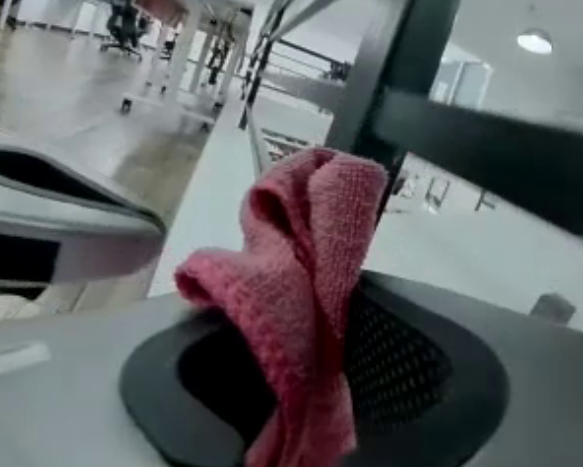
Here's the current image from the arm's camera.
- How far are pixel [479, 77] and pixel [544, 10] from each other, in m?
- That's roughly 1.811 metres.
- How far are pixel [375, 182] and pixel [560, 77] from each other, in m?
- That's roughly 7.124 metres.
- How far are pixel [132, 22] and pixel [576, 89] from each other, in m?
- That's roughly 8.337 metres.
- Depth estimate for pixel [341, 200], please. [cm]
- It's about 10.2 centimetres away.
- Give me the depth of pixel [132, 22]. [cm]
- Looks like 316.0 centimetres.
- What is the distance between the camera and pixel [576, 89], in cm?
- It's about 406.4 centimetres away.
